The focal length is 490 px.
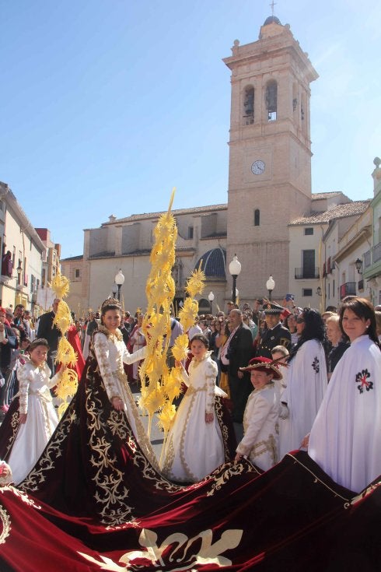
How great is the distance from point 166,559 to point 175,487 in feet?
4.49

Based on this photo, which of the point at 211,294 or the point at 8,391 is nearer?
the point at 8,391

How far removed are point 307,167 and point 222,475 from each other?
40.1 meters

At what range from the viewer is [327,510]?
2926mm

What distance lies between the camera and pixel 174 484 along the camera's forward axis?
4.93 m

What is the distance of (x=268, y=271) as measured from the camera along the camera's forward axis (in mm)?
36500

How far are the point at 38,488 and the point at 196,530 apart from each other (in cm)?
171

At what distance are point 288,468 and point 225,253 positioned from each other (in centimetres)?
3729

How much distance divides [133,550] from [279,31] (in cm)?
4649

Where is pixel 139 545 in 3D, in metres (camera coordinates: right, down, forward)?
(-0.37, 1.88, 3.54)

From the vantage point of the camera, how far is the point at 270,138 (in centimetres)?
3819

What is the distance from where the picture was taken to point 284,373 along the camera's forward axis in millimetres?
5676

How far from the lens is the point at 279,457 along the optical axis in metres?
4.83

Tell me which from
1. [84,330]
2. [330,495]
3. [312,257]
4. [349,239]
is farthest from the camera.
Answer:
[312,257]

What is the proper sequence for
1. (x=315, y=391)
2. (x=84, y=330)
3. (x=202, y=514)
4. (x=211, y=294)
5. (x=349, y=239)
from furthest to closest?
(x=349, y=239), (x=211, y=294), (x=84, y=330), (x=315, y=391), (x=202, y=514)

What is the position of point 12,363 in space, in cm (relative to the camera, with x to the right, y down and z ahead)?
(-342, 148, 938)

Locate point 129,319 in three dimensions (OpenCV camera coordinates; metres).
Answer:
(-1.98, 1.08, 15.84)

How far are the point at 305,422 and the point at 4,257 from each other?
23776 mm

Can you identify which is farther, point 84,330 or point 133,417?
point 84,330

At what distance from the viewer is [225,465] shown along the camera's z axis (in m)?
4.07

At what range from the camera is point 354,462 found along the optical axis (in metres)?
3.07

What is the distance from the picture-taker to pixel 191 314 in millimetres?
5934

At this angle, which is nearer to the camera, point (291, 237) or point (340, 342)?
point (340, 342)
